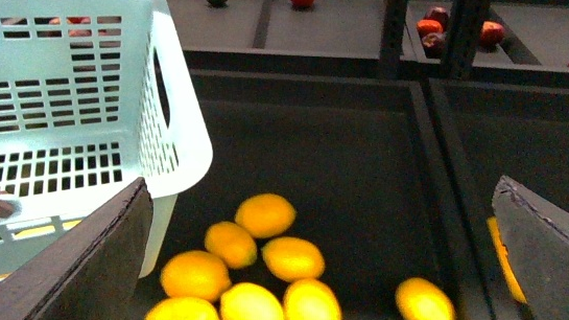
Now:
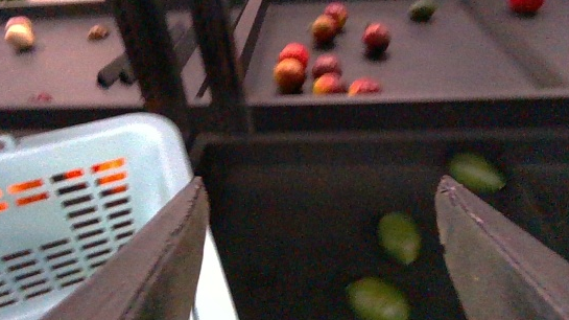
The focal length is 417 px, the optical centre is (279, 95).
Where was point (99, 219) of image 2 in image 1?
[95, 67]
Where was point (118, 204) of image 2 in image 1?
[111, 58]
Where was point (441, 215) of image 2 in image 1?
on the gripper
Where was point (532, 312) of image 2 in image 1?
on the gripper
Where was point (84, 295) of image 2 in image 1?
on the gripper
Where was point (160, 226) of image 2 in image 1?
on the gripper
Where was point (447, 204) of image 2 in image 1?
on the gripper
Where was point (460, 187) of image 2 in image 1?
on the gripper
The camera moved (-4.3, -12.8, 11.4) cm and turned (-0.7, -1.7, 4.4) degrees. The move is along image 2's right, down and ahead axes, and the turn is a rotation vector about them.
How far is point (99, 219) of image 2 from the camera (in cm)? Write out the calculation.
Match in image 1: (95, 67)
Lens distortion: small
Without the rotation = (95, 67) rotated by (0.7, 1.7, -4.4) degrees = (108, 76)
Parallax in y = 76 - 219 = -143 px
Pixels from centre = 76 - 95 = -19 px
Depth = (focal length * move down - pixels from centre * move ahead) / parallax = (417 * (-12.8) - (-19) * 11.4) / (-143) = (-5337.6 - (-216.6)) / (-143) = -5121 / (-143) = 35.8 cm
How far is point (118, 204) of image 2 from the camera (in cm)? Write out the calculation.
Match in image 1: (111, 58)
Lens distortion: small
Without the rotation = (111, 58) rotated by (0.7, 1.7, -4.4) degrees = (123, 66)
Parallax in y = 66 - 204 = -138 px
Pixels from centre = 66 - 95 = -29 px
Depth = (focal length * move down - pixels from centre * move ahead) / parallax = (417 * (-12.8) - (-29) * 11.4) / (-138) = (-5337.6 - (-330.6)) / (-138) = -5007 / (-138) = 36.3 cm
